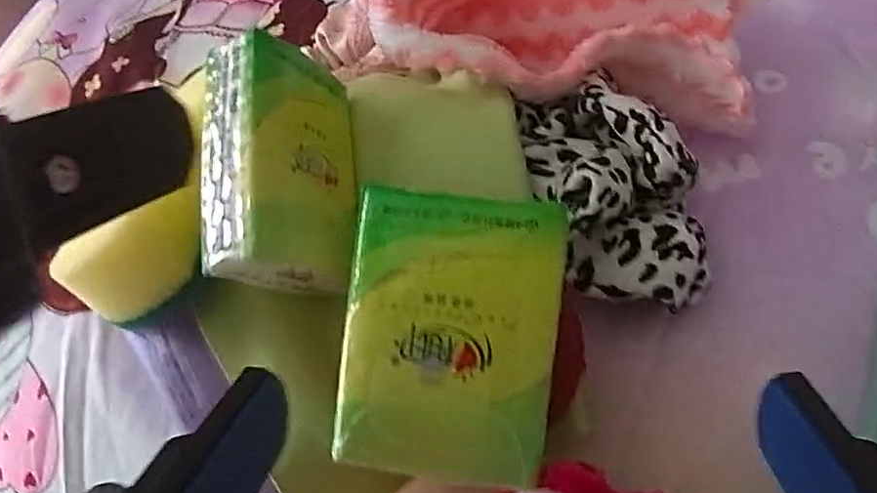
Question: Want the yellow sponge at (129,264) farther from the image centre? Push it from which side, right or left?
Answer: right

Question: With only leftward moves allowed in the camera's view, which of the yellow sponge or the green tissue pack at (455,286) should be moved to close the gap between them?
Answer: the green tissue pack

